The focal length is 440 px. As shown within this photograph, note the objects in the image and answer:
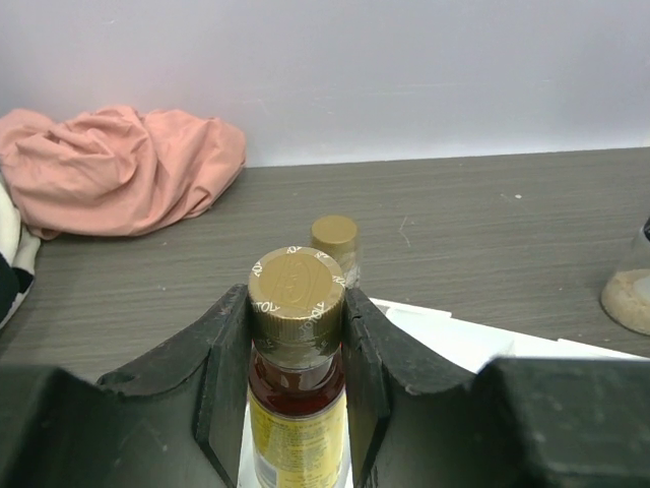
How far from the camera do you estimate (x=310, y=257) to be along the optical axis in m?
0.132

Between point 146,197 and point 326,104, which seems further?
point 326,104

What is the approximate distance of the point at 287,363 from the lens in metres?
0.128

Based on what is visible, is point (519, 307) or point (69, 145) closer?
point (519, 307)

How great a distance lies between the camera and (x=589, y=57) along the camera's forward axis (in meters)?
0.604

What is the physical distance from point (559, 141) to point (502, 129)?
9.7 cm

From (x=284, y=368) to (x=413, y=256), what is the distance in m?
0.364

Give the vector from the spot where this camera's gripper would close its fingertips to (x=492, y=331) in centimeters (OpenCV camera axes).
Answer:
(14.3, 5.1, 20.6)

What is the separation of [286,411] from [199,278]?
1.071 feet

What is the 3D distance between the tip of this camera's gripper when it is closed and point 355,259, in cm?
12.5

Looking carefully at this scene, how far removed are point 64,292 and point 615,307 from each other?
0.526 meters

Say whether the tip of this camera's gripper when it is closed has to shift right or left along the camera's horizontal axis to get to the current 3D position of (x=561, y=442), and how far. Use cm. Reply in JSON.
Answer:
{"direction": "right", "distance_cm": 2.7}

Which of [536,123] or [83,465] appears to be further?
[536,123]

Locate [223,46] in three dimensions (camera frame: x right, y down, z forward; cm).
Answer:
(-12.5, -24.4, 53.5)

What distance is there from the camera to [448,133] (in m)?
0.651

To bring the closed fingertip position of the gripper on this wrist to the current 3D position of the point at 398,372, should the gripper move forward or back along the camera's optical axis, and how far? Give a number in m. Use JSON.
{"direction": "back", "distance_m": 0.072}

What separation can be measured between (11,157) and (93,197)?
96 millimetres

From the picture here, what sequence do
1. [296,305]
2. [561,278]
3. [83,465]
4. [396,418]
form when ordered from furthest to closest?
[561,278] > [296,305] > [396,418] > [83,465]

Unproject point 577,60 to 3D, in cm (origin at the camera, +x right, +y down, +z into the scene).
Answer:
(33.9, -24.7, 60.5)

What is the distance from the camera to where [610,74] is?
0.625 metres

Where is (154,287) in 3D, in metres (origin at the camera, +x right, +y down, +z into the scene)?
(-0.172, 0.044, 0.435)

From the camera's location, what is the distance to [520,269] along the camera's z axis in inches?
18.32

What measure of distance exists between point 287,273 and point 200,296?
0.323 metres

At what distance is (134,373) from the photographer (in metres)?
0.075

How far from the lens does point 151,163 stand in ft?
1.574

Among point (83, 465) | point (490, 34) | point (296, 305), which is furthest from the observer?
point (490, 34)

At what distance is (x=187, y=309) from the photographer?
41.3cm
